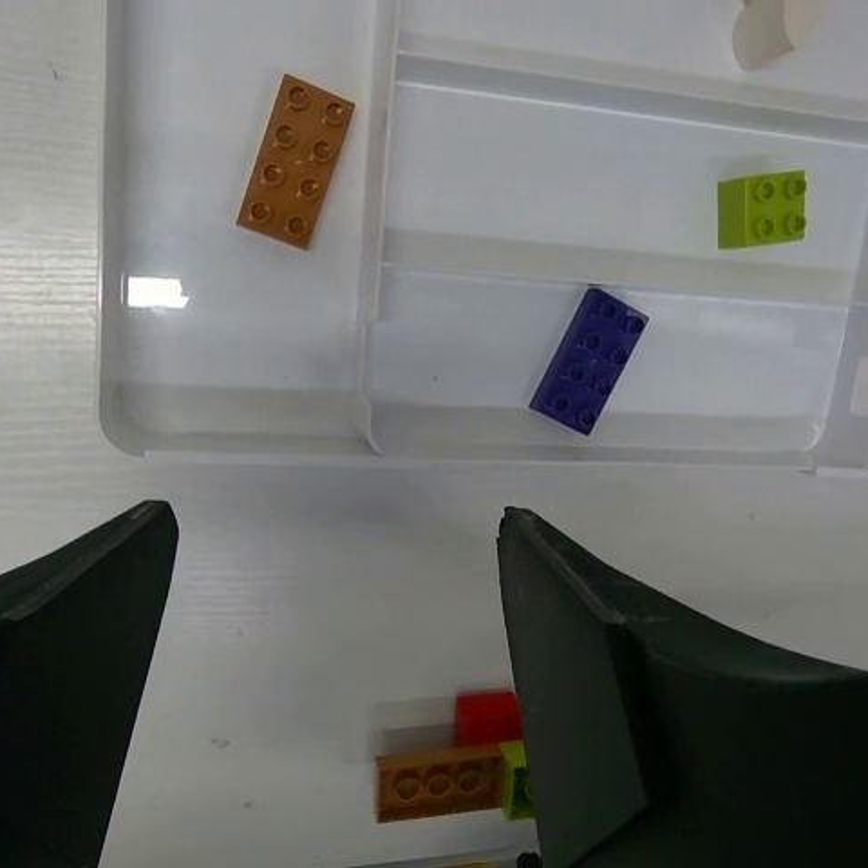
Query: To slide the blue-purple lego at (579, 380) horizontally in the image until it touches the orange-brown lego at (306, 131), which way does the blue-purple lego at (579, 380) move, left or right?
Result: Left
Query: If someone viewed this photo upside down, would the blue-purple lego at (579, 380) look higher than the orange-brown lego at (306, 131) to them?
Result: Yes
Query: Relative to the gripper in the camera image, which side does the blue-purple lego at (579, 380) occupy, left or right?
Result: Right
